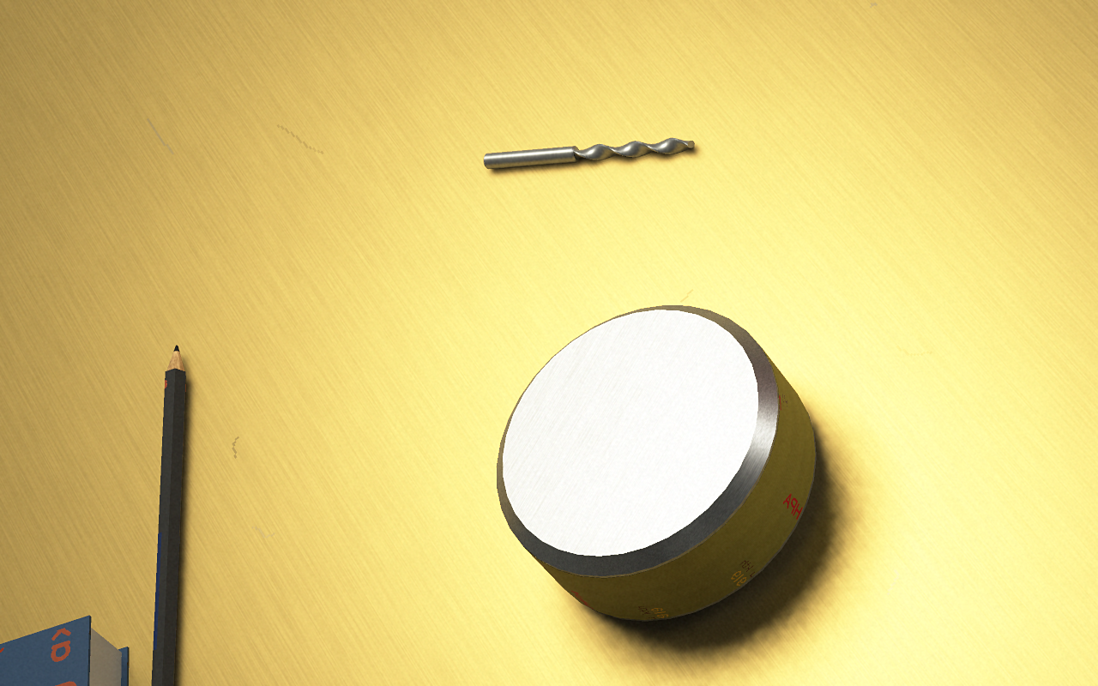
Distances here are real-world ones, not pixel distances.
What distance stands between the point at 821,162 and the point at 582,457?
127 mm

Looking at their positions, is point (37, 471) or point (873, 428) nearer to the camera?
point (873, 428)

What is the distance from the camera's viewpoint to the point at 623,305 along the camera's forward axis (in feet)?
3.196

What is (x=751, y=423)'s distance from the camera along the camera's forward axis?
0.885 metres

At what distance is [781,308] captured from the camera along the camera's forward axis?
94.7 centimetres

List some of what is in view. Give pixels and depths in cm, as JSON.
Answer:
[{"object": "can", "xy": [656, 463], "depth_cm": 89.3}]

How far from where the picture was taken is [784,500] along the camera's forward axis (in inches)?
35.13

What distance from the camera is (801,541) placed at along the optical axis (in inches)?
35.50

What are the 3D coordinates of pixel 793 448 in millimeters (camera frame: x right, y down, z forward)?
(66, 29, 895)

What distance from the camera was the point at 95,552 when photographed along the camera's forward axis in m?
1.018

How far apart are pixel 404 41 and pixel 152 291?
0.115 meters

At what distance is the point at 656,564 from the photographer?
0.880 m

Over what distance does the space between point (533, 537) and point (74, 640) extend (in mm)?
158

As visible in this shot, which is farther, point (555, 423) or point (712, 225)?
point (712, 225)

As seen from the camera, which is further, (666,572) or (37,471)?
(37,471)

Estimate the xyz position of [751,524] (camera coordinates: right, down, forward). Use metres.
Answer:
(0.054, 0.048, 0.885)

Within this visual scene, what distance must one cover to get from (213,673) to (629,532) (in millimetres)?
155

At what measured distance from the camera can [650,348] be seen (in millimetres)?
915
